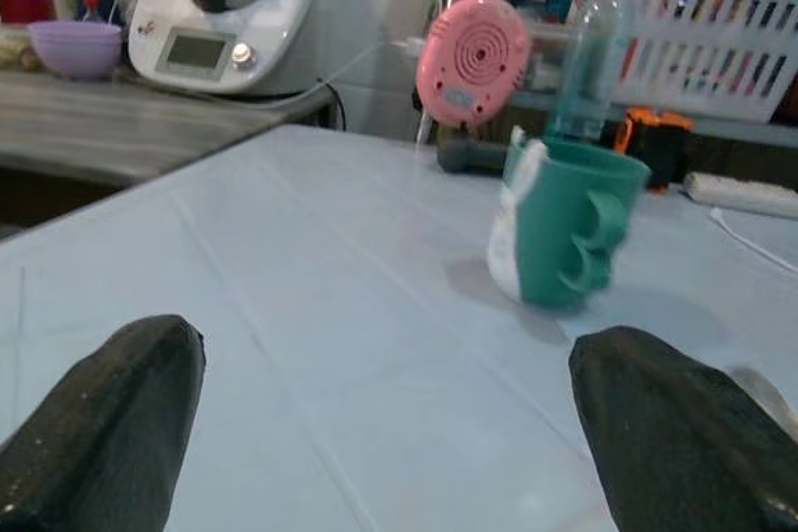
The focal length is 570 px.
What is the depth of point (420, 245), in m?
0.434
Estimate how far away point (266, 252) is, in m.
0.392
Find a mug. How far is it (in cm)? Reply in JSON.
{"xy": [570, 193], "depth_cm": 29.7}
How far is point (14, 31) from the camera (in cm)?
92.5
